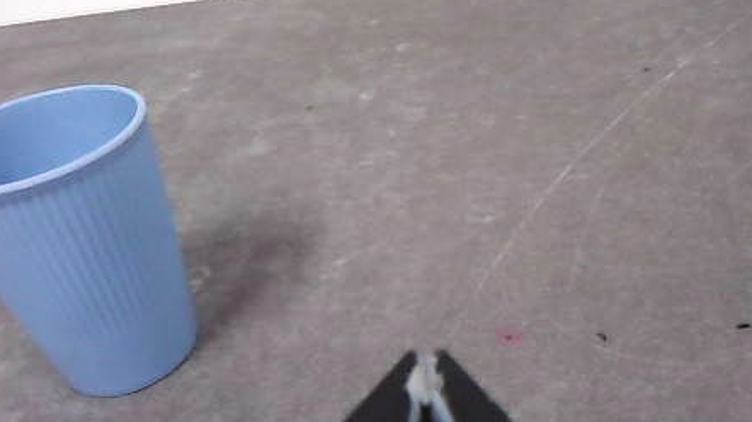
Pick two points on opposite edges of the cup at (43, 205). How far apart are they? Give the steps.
Actual size ≈ 12.0 cm
Edge pixels: (18, 100), (90, 394)
Size in pixels = √((90 − 18)² + (394 − 100)²) = 303 px
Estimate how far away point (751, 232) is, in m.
0.333
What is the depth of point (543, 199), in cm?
38.2
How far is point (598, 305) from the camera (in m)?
0.312
